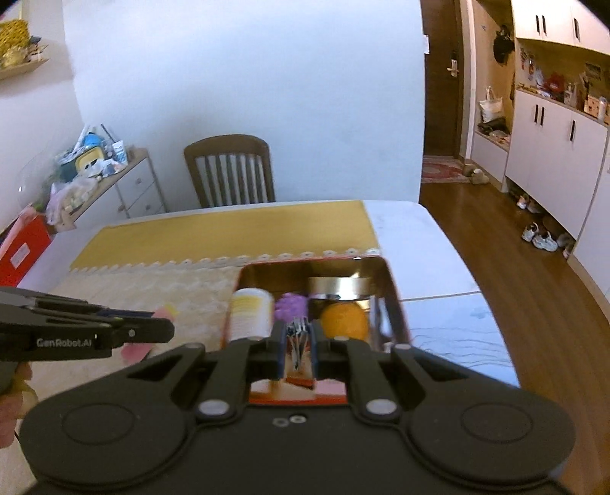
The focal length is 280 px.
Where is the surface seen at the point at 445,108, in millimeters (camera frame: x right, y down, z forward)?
(1504, -1557, 2310)

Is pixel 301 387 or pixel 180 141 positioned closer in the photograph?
pixel 301 387

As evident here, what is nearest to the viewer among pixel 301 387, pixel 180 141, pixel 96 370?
pixel 301 387

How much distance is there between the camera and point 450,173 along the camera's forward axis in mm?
2377

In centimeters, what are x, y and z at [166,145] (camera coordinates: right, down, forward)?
(-61.8, -53.9, 113.9)

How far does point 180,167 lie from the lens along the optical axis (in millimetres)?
1218

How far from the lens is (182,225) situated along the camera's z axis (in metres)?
0.58

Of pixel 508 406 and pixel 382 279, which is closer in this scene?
pixel 508 406

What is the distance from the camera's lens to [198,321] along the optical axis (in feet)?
1.21

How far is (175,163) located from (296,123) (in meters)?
0.59

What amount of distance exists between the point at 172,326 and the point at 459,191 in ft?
8.28

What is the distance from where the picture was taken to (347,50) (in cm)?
89.5

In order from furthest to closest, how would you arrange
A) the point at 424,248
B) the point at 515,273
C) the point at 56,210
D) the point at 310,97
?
the point at 515,273 → the point at 310,97 → the point at 56,210 → the point at 424,248

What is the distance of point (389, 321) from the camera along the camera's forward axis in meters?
0.29

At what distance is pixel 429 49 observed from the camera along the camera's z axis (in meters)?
1.94

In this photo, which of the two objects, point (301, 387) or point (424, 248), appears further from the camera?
point (424, 248)

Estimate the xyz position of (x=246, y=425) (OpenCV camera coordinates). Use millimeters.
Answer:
(-11, 34, 52)

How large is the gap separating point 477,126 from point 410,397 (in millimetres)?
3132

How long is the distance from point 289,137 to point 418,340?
1061 mm

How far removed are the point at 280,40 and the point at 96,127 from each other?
0.97 m

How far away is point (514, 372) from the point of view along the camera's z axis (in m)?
0.24

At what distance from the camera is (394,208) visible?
543 millimetres

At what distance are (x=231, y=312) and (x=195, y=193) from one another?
117.8 centimetres
